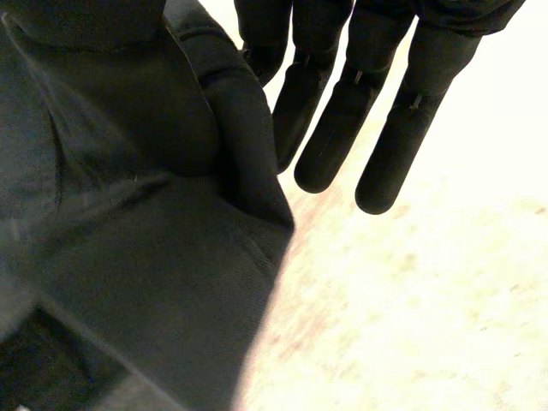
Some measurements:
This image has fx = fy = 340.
1. Tell me how far into the scene the spot at pixel (x=302, y=386) sits, measured from the camera.
approx. 0.566 meters
2. Compute the depth of the spot at pixel (x=519, y=377) in camera coordinates.
approx. 0.461 meters
3. what is distance of the spot at pixel (x=369, y=392) to the camera
approx. 0.528 meters
4. Depth-wise, which is further back, the spot at pixel (x=342, y=223) or the spot at pixel (x=467, y=301)?
the spot at pixel (x=342, y=223)
5. What's the range from the camera to the spot at pixel (x=354, y=232)?
approx. 0.583 meters
6. How far is the spot at pixel (x=424, y=265) from where the picture was taken?
approx. 0.532 meters
7. In three-dimensional space, how far apart are the spot at pixel (x=424, y=265) and the spot at pixel (x=519, y=377)?
approx. 0.186 meters
